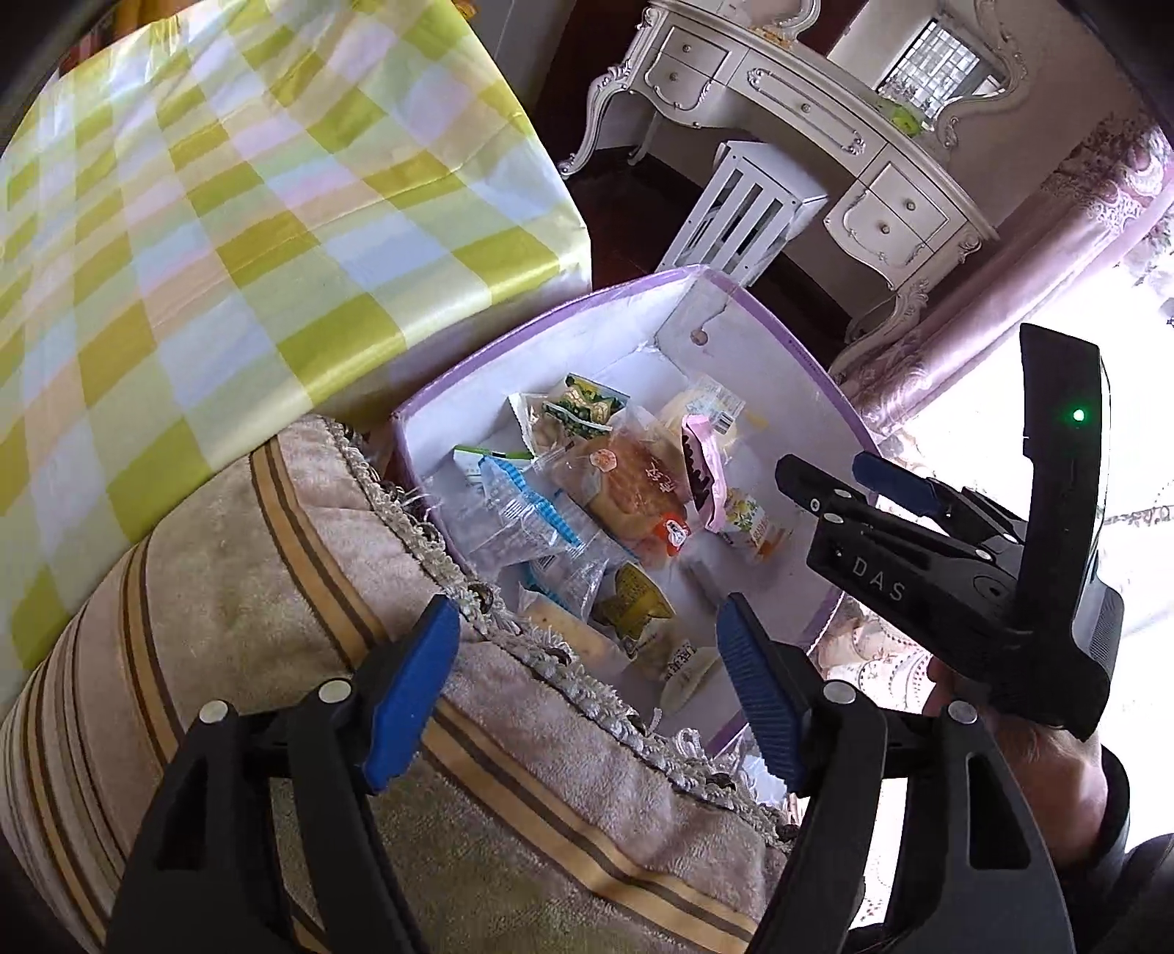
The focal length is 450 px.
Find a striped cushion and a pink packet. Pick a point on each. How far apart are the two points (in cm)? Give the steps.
Striped cushion: at (540, 823), depth: about 8.2 cm
Pink packet: at (698, 442), depth: about 29.6 cm
Gap in the image plane: about 13.7 cm
Depth gap = 29.6 - 8.2 = 21.4 cm
Straight-line distance = sqrt(gap in the image plane^2 + depth gap^2) = sqrt(13.7^2 + 21.4^2) = 25.4 cm
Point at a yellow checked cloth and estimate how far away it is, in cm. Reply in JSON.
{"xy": [254, 200], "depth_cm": 19.6}
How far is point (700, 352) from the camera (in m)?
0.417
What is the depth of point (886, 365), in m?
0.995
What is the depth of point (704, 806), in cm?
9.8
